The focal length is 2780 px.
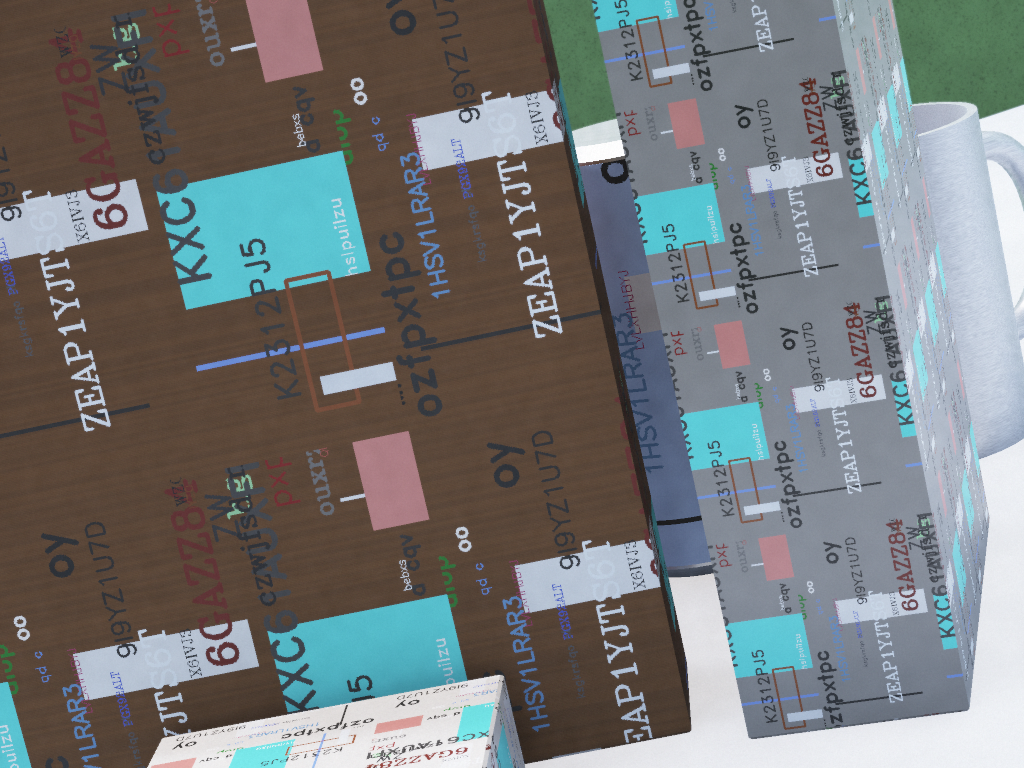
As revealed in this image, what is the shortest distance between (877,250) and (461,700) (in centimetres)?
15.2

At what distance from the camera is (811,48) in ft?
2.127

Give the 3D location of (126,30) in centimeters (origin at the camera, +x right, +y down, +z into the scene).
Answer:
(-9.3, -8.6, 67.4)

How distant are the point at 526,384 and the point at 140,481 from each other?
101 mm

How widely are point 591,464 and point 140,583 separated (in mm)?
119

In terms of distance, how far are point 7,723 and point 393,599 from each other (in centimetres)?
10.6

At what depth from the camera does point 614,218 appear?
0.808 m

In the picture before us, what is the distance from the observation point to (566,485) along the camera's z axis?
0.697 m

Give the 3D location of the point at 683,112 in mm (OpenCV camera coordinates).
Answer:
(41, -64, 658)

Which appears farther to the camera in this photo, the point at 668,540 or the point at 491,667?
the point at 668,540

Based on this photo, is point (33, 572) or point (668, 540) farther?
point (668, 540)

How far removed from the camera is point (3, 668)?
2.344 ft

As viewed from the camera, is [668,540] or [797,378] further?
[668,540]

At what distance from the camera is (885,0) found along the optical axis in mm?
771

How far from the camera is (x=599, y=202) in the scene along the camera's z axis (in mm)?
808

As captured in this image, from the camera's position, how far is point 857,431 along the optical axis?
0.671 m

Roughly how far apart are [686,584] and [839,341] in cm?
18.2

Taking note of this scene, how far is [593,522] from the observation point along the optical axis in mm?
699

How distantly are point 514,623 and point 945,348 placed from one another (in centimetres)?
15.6

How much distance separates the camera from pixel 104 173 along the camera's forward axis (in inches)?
26.88

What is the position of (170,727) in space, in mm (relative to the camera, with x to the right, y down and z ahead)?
(-88, 88, 716)
